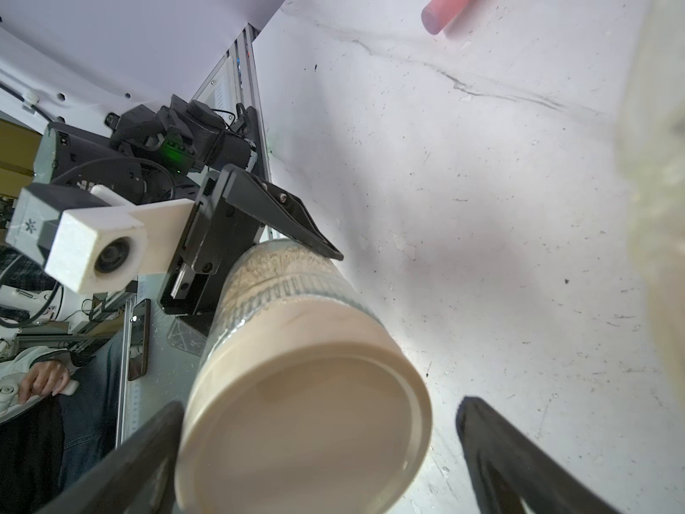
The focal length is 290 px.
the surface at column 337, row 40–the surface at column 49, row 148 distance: 36.4 centimetres.
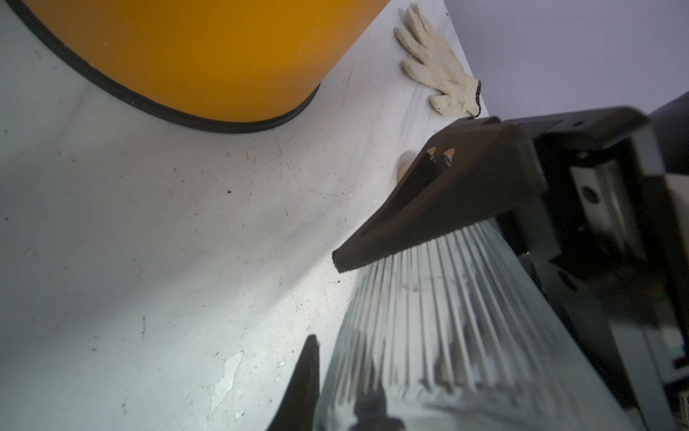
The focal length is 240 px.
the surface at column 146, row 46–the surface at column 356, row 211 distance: 19.8 centimetres.
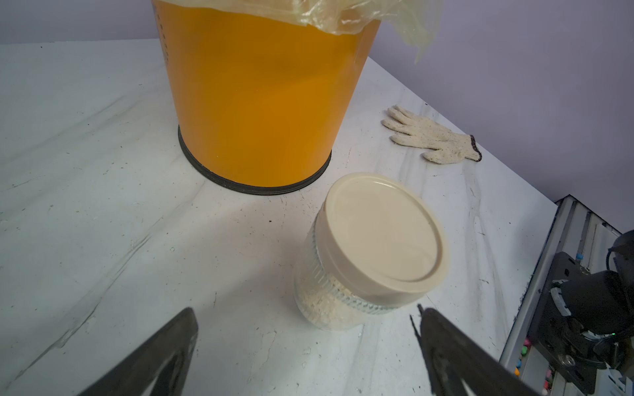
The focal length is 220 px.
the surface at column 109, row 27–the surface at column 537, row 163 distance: 91.8 centimetres.
